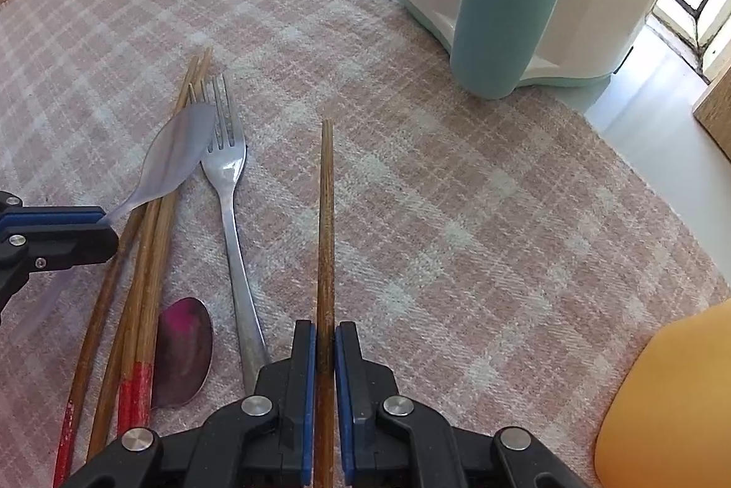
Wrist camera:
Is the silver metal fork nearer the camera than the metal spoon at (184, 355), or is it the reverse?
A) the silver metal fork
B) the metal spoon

B

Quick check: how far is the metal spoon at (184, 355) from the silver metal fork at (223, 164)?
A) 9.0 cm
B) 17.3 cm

A

